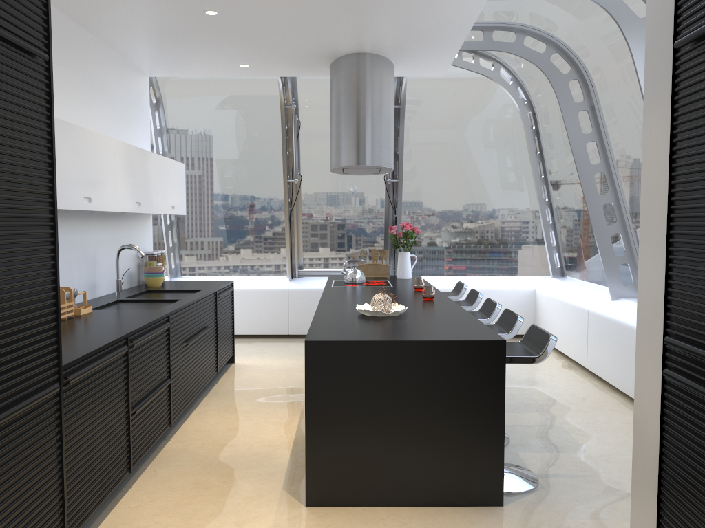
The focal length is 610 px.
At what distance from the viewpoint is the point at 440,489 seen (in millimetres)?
3095

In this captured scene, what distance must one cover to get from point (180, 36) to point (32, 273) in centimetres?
311

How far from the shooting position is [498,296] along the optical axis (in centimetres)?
756

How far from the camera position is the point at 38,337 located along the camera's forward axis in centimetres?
232

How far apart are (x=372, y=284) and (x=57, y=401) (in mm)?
3569

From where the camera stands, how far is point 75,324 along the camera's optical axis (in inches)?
139

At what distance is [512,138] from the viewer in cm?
745

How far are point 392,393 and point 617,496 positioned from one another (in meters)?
1.34

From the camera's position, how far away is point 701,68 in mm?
2069

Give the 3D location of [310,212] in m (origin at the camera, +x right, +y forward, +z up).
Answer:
(-0.53, 7.76, 0.66)

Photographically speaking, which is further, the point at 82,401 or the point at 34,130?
the point at 82,401

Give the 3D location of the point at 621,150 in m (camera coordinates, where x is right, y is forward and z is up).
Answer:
(2.37, 5.37, 1.00)

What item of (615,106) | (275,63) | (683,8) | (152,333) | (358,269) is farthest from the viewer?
(358,269)

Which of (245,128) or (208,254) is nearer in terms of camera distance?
(245,128)

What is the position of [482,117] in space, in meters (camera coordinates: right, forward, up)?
(1.57, 7.36, 1.77)

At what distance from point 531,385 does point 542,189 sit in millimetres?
3109

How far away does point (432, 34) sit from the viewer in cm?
472

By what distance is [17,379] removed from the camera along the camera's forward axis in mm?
2173

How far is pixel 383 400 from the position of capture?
306 centimetres

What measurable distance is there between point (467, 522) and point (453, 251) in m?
5.26

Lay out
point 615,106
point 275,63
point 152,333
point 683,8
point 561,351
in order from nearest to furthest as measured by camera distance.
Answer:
point 683,8
point 152,333
point 615,106
point 275,63
point 561,351

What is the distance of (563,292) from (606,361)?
156cm

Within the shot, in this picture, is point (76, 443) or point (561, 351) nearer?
point (76, 443)
